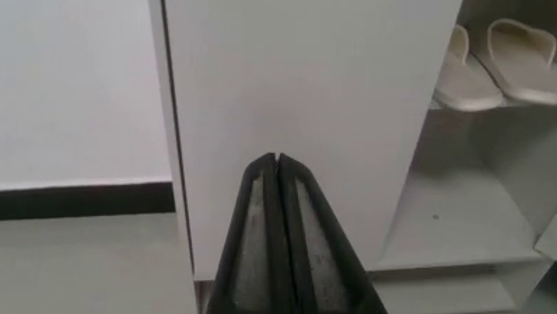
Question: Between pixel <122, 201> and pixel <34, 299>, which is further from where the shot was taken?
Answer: Pixel <122, 201>

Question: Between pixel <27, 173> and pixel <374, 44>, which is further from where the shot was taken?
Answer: Pixel <27, 173>

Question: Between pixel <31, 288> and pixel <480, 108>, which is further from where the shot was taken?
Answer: Pixel <31, 288>

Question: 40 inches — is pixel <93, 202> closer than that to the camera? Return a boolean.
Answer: True

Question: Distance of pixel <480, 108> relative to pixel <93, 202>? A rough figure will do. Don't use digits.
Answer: Twenty-six inches

